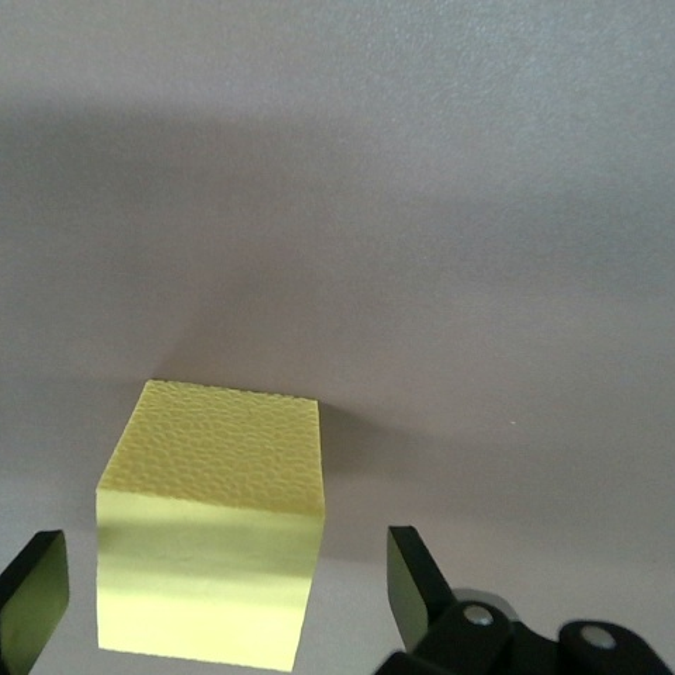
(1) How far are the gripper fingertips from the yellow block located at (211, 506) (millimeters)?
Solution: 35
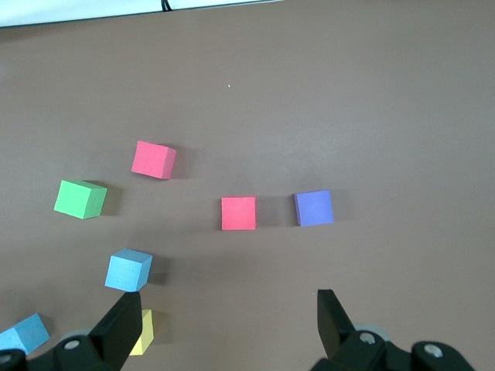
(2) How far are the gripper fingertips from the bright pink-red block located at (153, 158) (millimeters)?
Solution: 438
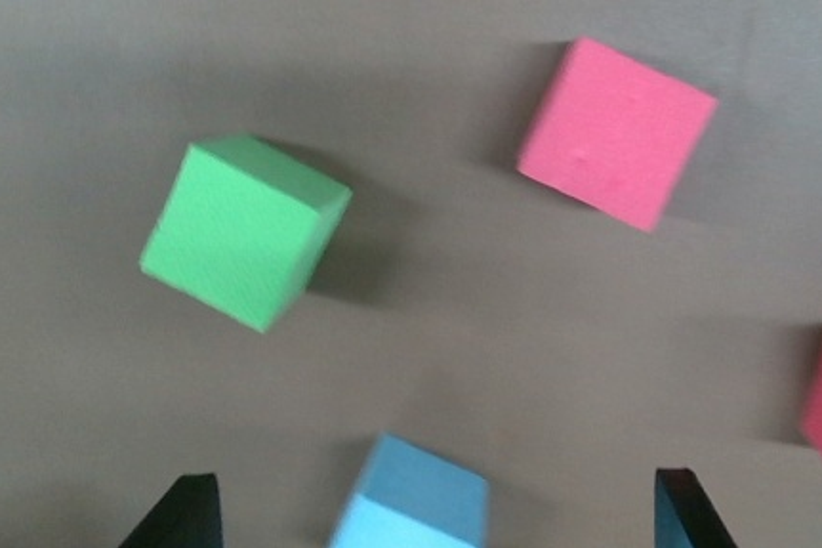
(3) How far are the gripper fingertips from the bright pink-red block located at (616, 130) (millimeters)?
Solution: 173
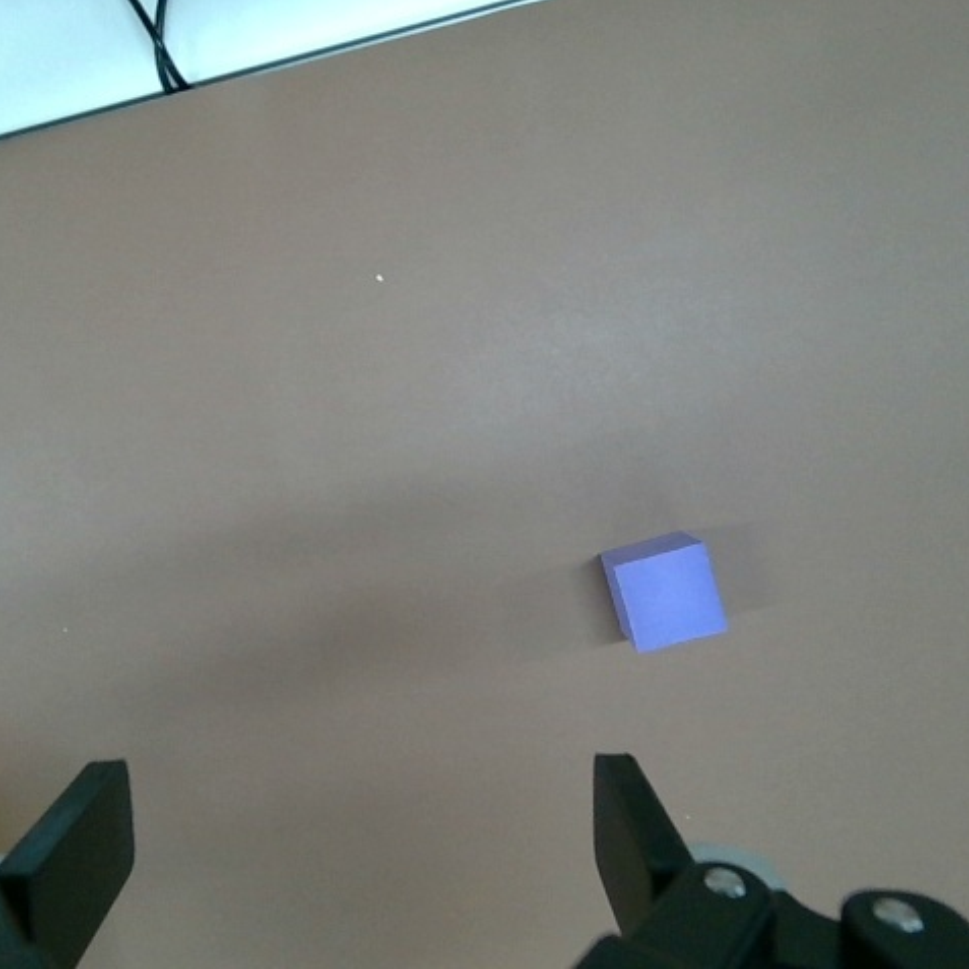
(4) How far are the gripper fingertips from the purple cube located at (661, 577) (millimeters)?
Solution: 382
